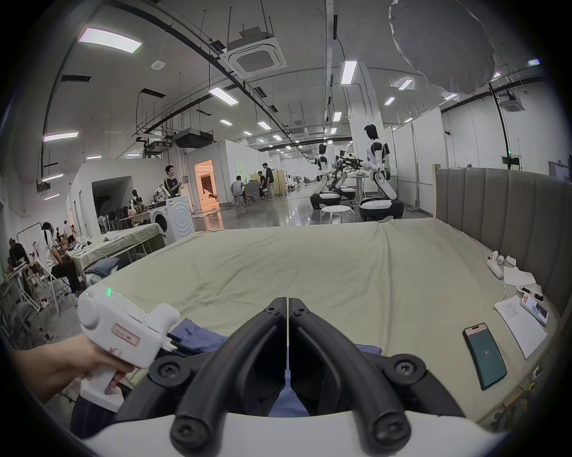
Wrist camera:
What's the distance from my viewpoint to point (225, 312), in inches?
around 15.8 in
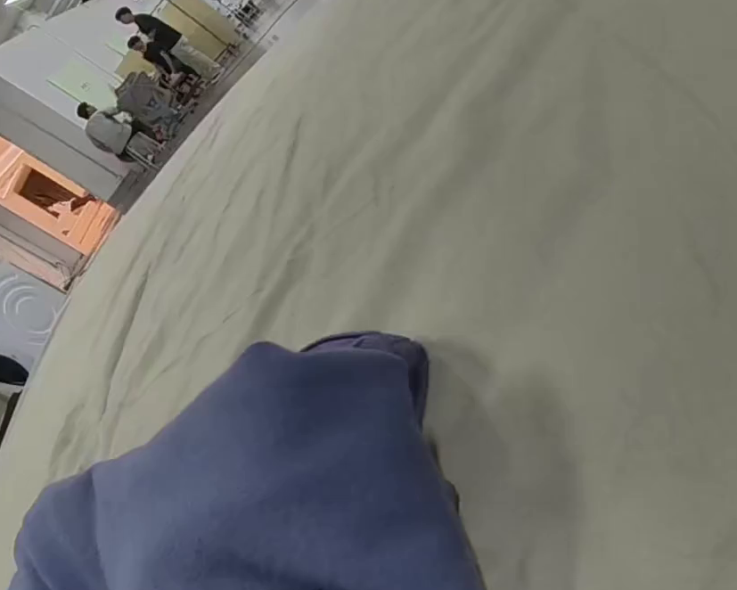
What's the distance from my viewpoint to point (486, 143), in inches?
around 7.4 in
